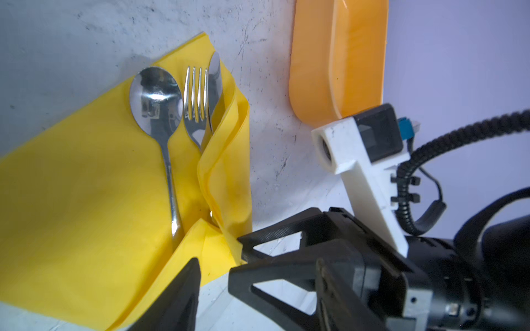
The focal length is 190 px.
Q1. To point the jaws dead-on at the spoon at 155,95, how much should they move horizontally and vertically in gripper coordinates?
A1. Go 7.1 centimetres left and 6.9 centimetres up.

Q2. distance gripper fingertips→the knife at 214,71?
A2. Something like 15.5 centimetres.

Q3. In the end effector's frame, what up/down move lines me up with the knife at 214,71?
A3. Move 8.1 centimetres up.

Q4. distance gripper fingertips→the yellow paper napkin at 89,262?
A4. Something like 10.9 centimetres.

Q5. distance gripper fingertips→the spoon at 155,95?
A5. Something like 12.4 centimetres.

